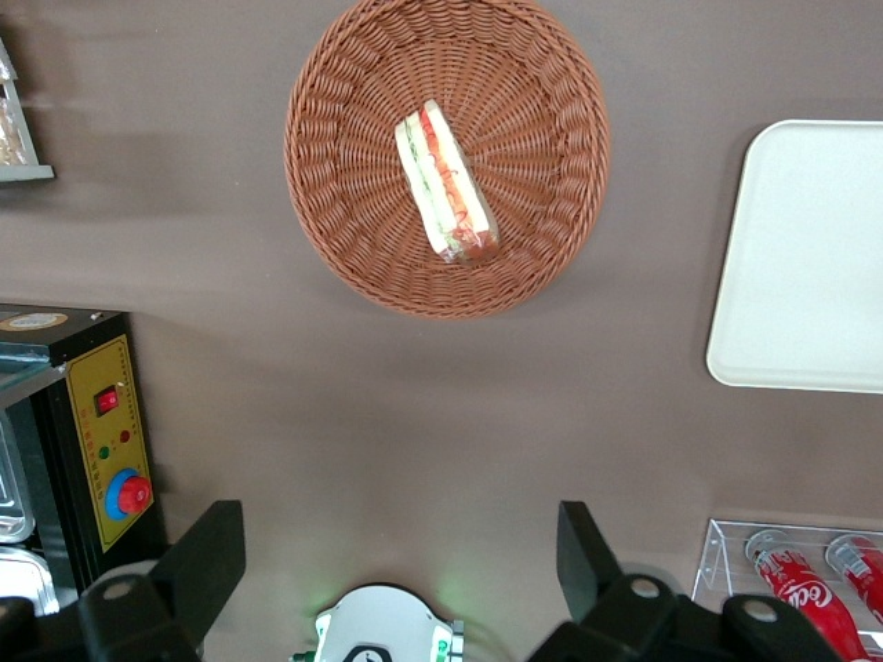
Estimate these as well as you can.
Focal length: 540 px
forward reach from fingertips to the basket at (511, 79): 37.4 centimetres
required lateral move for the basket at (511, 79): right
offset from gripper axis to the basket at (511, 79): right: 7.5 centimetres / up: 23.4 centimetres
